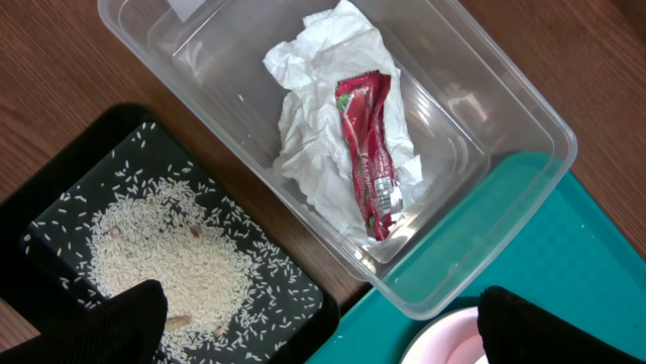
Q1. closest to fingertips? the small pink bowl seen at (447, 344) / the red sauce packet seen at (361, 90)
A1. the red sauce packet

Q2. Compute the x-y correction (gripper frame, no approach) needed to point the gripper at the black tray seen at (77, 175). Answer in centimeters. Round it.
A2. left by 23 centimetres, down by 5 centimetres

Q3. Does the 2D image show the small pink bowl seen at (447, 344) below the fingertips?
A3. yes

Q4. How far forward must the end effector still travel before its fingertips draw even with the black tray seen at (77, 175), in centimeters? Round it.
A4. 20 centimetres

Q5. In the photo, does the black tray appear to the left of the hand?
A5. yes

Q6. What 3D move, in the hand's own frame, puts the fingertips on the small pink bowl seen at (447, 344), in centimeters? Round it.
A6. right by 13 centimetres, down by 22 centimetres, forward by 16 centimetres

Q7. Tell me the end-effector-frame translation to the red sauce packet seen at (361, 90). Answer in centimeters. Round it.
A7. right by 3 centimetres, up by 2 centimetres, forward by 21 centimetres

